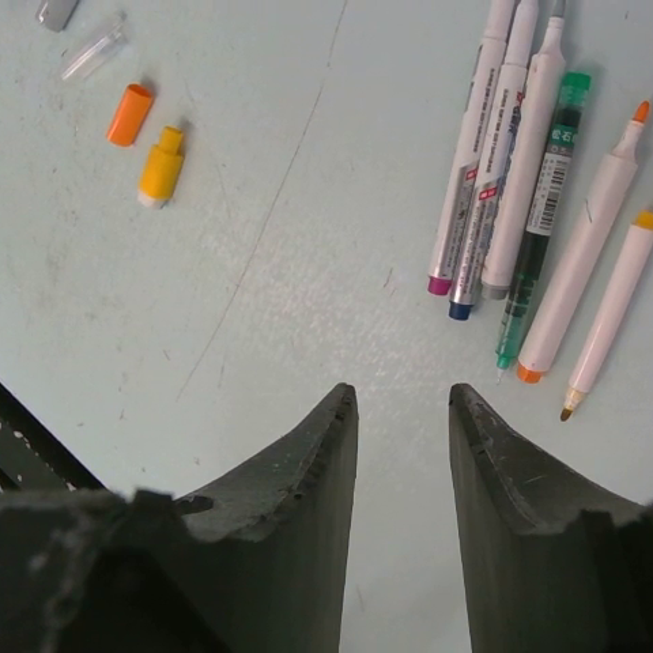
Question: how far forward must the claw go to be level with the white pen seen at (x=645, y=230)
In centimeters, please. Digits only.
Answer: 7.9

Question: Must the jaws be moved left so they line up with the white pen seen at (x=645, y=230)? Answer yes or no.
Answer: No.

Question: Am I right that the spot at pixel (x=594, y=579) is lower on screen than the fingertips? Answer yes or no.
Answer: Yes.

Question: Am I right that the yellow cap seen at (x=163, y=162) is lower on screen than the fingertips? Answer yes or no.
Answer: No.

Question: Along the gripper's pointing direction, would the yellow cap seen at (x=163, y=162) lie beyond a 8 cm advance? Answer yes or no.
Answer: Yes.

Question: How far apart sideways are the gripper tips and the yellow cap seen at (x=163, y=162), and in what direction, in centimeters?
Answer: 11.6 left

